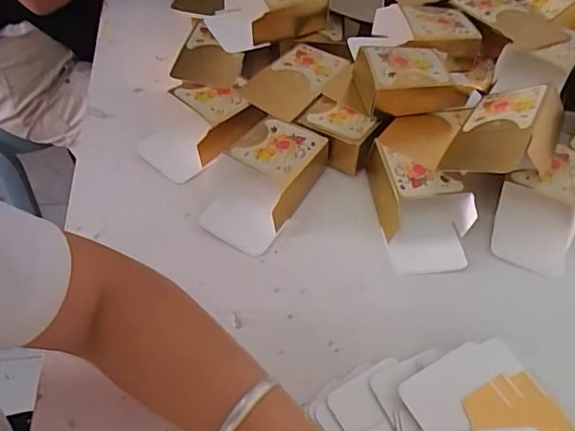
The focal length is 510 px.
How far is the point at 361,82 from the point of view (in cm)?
57.7

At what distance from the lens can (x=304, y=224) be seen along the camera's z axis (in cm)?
49.6

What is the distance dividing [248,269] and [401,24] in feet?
1.157

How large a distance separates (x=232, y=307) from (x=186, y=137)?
0.185 metres

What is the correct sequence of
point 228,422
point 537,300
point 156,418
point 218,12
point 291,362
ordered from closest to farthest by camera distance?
point 228,422 → point 156,418 → point 291,362 → point 537,300 → point 218,12

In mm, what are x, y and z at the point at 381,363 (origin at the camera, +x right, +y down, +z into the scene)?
(72, 114, 395)

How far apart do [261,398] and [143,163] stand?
312 millimetres

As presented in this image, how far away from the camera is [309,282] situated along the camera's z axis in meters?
0.450

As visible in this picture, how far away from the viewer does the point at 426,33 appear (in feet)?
1.914

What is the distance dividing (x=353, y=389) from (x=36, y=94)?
0.748 meters

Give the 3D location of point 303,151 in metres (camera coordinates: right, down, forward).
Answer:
(0.015, -0.061, 0.490)

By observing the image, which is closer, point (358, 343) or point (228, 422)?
point (228, 422)

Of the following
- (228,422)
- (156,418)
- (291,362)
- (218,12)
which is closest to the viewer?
(228,422)

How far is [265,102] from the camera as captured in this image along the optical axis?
0.541m

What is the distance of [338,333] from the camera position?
417 millimetres

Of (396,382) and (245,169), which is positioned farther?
(245,169)

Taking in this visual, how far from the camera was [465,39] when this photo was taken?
22.80 inches

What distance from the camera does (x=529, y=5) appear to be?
631 mm

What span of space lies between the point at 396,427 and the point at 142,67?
0.508 m

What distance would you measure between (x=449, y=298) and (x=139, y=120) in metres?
0.365

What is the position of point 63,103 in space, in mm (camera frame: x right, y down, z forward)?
(-378, -188, 859)

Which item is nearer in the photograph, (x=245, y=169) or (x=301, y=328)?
(x=301, y=328)

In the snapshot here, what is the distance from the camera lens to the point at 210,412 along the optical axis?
0.990 feet
